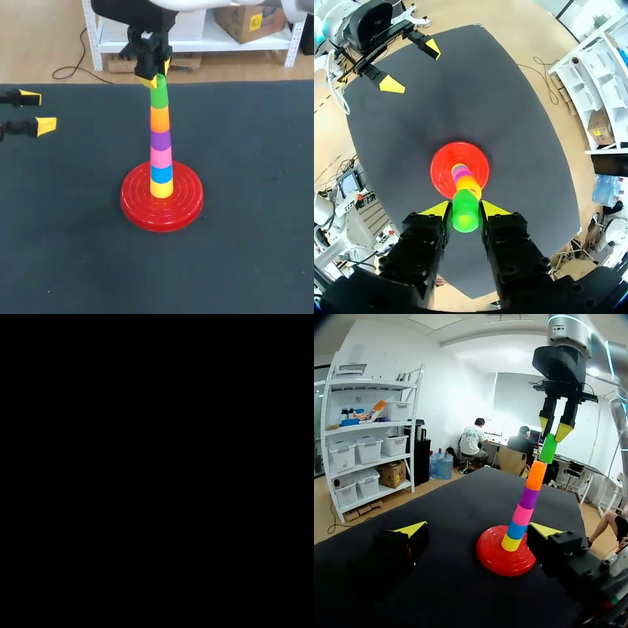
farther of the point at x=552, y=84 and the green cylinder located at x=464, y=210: point at x=552, y=84
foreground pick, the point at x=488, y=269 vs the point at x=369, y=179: point at x=369, y=179
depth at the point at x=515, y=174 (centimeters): 43.3
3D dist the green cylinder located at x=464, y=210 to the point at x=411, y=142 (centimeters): 34.3
